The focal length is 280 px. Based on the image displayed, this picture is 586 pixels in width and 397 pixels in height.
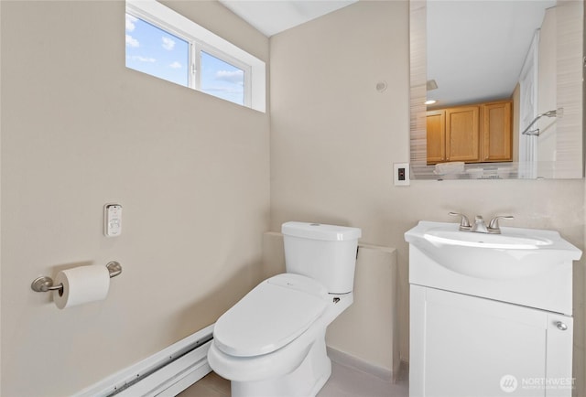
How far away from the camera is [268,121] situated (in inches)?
78.9

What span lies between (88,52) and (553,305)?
1.93 m

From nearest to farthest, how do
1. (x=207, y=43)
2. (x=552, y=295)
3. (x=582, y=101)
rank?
(x=552, y=295)
(x=582, y=101)
(x=207, y=43)

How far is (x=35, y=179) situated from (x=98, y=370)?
31.4 inches

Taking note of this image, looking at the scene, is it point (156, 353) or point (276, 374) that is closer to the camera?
point (276, 374)

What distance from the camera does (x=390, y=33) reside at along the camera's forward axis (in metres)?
1.53

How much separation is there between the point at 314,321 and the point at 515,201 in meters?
1.03

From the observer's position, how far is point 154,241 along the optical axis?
4.41 feet

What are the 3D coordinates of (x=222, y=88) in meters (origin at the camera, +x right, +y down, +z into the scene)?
(-0.47, -0.73, 1.88)

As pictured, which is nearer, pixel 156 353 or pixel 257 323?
pixel 257 323

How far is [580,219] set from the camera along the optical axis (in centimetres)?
114

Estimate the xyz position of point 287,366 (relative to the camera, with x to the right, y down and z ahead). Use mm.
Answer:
(-22, 619, 1046)

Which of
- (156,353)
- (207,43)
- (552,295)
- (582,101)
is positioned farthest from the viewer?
(207,43)

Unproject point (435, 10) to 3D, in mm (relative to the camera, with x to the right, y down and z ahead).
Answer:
(706, -934, 1409)

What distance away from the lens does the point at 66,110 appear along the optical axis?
3.52 ft

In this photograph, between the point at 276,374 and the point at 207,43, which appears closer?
the point at 276,374

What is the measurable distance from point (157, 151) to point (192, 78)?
0.62 m

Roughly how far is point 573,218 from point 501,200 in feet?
0.81

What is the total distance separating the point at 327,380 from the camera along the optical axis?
1490 mm

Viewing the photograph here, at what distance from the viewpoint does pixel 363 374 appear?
1538 millimetres

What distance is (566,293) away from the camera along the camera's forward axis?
0.93 m

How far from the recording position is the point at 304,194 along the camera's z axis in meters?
1.85

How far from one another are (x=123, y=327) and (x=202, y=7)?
5.48 ft
